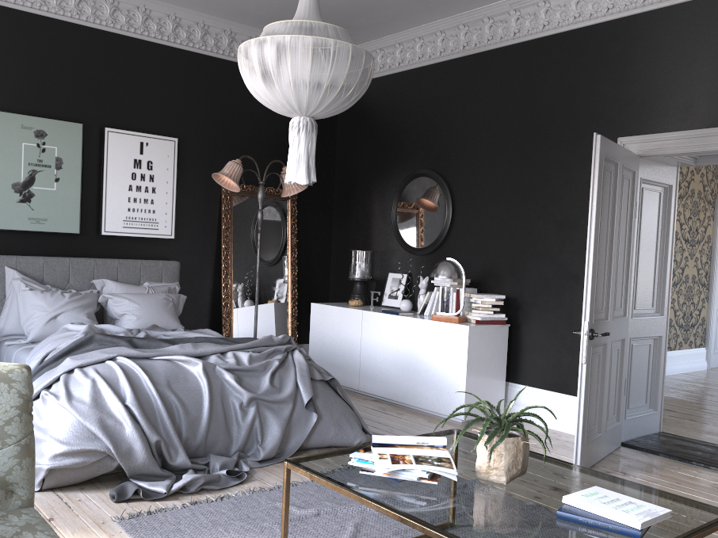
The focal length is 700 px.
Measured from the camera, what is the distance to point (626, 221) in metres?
5.51

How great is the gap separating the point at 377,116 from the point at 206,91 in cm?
194

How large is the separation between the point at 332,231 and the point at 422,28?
2.67 metres

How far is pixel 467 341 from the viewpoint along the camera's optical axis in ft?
20.2

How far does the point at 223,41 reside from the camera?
7.69m

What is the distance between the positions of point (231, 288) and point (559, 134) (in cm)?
381

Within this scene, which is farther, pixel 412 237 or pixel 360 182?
pixel 360 182

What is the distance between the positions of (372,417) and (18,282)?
334 centimetres

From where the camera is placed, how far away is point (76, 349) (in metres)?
4.92

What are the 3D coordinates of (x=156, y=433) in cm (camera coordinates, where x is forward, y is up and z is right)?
(430, -101, -124)

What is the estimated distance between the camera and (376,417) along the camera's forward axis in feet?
20.8

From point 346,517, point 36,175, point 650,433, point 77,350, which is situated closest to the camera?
point 346,517

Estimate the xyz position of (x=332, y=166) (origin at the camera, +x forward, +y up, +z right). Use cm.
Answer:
(877, 127, -33)

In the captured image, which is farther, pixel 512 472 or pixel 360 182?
pixel 360 182

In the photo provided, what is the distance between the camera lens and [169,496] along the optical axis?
4098 millimetres

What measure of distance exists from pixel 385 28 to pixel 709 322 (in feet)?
21.5

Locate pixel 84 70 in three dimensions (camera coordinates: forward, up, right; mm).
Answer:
(6843, 1904, -2641)

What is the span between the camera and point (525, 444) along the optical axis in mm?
2854

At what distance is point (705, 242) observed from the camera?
33.5 ft

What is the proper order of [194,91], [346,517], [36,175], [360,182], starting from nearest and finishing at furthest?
[346,517] → [36,175] → [194,91] → [360,182]

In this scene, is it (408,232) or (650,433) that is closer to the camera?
(650,433)

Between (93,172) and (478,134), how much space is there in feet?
12.5

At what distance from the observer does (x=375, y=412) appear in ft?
21.4
